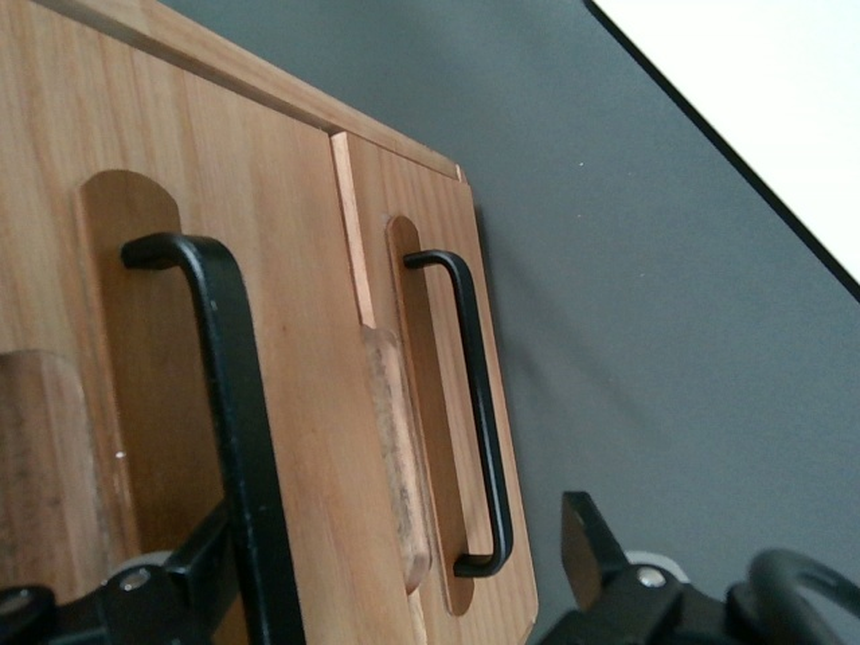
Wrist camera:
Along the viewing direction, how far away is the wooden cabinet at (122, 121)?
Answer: 145 mm.
